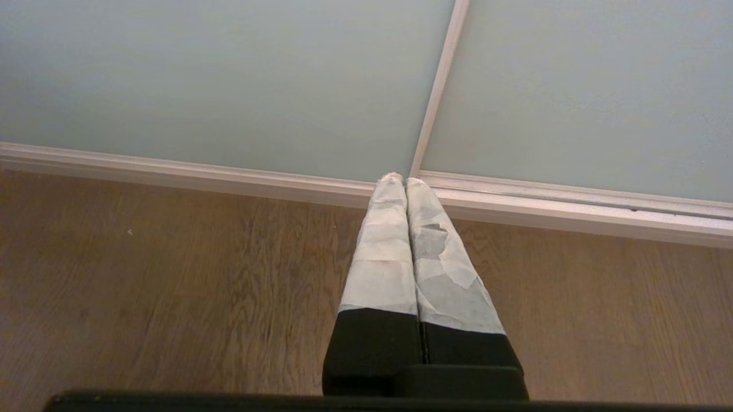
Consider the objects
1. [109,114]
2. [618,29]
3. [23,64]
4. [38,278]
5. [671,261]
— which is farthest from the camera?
[671,261]

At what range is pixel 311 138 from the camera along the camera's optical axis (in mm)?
603

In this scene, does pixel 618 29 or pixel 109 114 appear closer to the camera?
pixel 618 29

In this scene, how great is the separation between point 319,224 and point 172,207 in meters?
0.297

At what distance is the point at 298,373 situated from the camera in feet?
2.029

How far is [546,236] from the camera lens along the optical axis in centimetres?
74.8

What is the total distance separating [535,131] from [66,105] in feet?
2.366

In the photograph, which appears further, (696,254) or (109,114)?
(696,254)

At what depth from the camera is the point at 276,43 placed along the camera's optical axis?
44.9cm

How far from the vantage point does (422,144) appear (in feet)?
1.978

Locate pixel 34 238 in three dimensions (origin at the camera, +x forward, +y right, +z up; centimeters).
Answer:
(69.7, -63.6, -6.0)

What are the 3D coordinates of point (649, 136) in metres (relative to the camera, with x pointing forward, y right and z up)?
(0.519, 0.399, 0.100)

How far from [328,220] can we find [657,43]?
22.17 inches

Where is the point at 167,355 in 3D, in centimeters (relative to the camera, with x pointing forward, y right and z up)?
(62.2, -34.1, -25.3)

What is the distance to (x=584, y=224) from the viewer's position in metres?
0.728

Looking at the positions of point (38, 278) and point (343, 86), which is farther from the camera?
point (38, 278)

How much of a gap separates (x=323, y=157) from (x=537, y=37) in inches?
14.77

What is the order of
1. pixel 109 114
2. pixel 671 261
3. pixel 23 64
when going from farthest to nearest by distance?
pixel 671 261, pixel 109 114, pixel 23 64

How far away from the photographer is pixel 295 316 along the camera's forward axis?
65.9 cm

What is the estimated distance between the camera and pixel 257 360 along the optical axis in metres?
0.625

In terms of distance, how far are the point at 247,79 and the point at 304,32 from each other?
0.382ft

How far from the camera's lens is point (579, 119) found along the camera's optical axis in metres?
0.506

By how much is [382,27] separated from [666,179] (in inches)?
20.86
